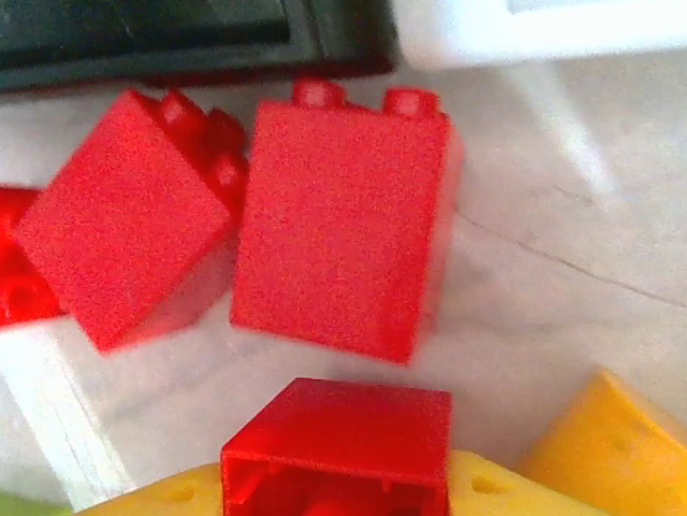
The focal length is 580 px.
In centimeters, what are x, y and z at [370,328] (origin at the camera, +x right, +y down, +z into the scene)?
(0.4, 1.1, 9.1)

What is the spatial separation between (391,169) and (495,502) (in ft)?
0.160

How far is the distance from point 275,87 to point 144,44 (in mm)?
34

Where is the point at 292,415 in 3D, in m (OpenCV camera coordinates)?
(-0.008, 0.026, 0.094)

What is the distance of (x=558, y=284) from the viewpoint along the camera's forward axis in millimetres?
113

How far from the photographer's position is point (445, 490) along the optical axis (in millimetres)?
75

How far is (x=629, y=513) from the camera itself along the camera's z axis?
0.085 m

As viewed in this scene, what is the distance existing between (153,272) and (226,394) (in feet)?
0.144

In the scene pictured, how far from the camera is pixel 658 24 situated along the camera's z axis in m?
0.077

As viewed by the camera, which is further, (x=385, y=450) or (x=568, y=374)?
(x=568, y=374)

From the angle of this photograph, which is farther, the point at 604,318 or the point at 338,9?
the point at 604,318

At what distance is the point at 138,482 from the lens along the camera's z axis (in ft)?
0.463

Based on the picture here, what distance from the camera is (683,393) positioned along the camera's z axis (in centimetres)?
10.7

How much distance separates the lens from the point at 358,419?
95 mm

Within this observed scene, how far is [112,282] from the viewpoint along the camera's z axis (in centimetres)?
10.4

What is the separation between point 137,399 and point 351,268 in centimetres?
7.9

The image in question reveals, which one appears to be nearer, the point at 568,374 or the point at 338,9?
the point at 338,9
